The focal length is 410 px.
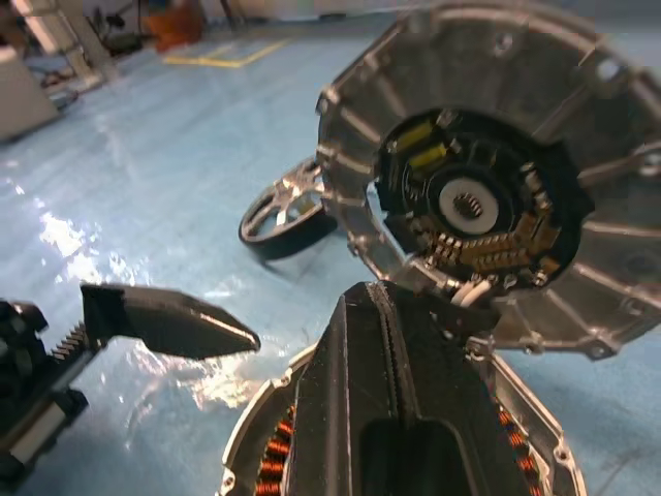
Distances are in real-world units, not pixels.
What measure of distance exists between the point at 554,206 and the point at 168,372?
0.182 m

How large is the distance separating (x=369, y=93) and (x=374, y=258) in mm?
55

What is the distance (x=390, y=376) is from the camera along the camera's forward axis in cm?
6.4

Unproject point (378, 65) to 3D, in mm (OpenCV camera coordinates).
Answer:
(12, -41, 90)

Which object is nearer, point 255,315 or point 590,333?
point 590,333

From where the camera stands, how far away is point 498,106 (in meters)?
0.081

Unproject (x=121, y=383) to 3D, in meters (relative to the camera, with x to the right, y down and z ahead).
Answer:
(-0.101, 0.067, 0.201)

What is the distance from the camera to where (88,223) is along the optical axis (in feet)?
1.159

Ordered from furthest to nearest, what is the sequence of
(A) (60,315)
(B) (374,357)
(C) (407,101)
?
(A) (60,315), (C) (407,101), (B) (374,357)

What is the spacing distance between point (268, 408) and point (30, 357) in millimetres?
87

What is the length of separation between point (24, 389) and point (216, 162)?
0.270 meters

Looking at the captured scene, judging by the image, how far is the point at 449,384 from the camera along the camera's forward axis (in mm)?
63

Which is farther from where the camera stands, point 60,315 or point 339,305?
point 60,315

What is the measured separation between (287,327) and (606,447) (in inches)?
5.18

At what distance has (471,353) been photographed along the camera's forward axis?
0.413 feet

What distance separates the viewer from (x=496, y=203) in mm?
98

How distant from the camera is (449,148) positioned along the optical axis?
97 millimetres

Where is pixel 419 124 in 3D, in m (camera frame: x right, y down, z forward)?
(0.022, -0.029, 0.096)

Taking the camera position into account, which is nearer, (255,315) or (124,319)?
(124,319)

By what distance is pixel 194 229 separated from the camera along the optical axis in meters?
0.295

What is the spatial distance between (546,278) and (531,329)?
1.7 cm

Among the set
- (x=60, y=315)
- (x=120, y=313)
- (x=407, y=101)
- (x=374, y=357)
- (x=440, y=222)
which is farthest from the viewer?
(x=60, y=315)

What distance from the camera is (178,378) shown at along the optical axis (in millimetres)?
194
